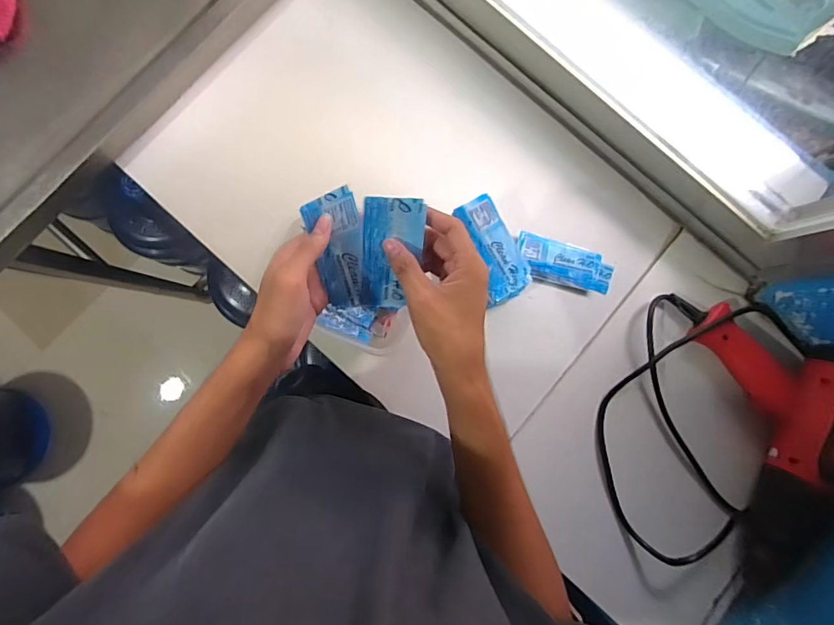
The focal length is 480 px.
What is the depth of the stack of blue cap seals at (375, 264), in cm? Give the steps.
Edge pixels: (395, 197), (393, 309)
Physical size ~ 9.4 cm
Size in pixels = sqrt((395 - 393)**2 + (309 - 197)**2) = 112 px
Depth = focal length * physical size / size in pixels = 480 * 9.4 / 112 = 40.3 cm
